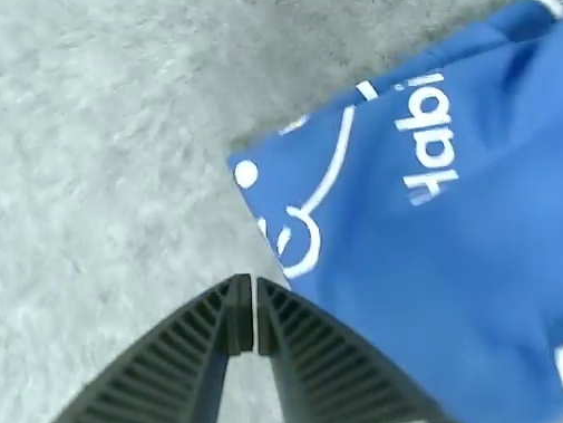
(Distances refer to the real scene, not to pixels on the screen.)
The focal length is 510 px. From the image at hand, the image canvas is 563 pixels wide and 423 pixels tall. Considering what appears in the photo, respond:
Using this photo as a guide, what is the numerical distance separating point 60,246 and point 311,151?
0.115 meters

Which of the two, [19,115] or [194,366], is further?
[19,115]

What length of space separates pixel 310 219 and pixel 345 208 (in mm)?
14

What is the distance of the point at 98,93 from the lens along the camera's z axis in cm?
21.0

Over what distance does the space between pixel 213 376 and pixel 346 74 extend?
0.139 m

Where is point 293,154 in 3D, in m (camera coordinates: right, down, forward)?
(0.005, -0.022, 0.191)

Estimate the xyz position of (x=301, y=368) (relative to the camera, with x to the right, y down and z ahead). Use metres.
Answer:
(0.004, 0.030, 0.098)

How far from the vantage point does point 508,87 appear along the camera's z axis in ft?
0.594

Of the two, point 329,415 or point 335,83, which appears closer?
point 329,415

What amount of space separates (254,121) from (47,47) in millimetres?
94

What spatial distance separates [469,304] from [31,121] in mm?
188

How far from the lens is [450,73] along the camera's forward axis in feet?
0.600

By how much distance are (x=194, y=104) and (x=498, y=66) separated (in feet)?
0.382

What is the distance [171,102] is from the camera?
0.208 metres

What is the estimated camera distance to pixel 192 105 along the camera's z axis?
20.7 centimetres

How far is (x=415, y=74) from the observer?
0.622 feet

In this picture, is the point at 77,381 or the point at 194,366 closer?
the point at 194,366

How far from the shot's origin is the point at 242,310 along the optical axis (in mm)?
122

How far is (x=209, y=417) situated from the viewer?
0.332ft

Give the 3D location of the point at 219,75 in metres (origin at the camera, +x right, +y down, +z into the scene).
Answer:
(-0.026, -0.056, 0.206)

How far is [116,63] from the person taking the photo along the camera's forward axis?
20.9cm
